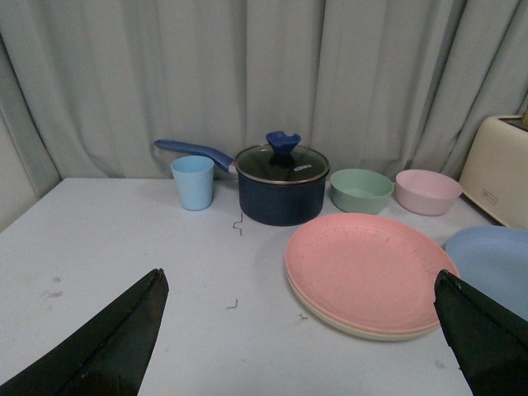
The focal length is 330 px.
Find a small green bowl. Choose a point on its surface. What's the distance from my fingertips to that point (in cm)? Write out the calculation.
Where the fingertips would meet: at (292, 272), depth ≈ 10.2 cm
Small green bowl: at (371, 186), depth ≈ 65.8 cm
Ahead = object depth - fingertip depth = 65.8 - 10.2 = 55.6 cm
Right of the fingertips ≈ 20.7 cm
Down from the fingertips ≈ -5.5 cm
Total distance = sqrt(ahead^2 + right^2 + down^2) = sqrt(55.6^2 + 20.7^2 + (-5.5)^2) = 59.6 cm
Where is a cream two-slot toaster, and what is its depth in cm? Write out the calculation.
Position in the image: (493, 179)
Edge pixels: (493, 117), (493, 217)
Span in pixels = 217 - 117 = 100 px
Actual span ≈ 18.6 cm
Depth = focal length * actual span / span in pixels = 330 * 18.6 / 100 = 61.4 cm
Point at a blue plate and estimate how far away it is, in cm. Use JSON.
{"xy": [488, 255], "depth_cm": 51.1}
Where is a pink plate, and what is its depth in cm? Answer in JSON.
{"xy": [361, 270], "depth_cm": 46.4}
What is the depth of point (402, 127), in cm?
64.6
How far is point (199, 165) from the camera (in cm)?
61.8
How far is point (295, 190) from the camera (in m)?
0.532
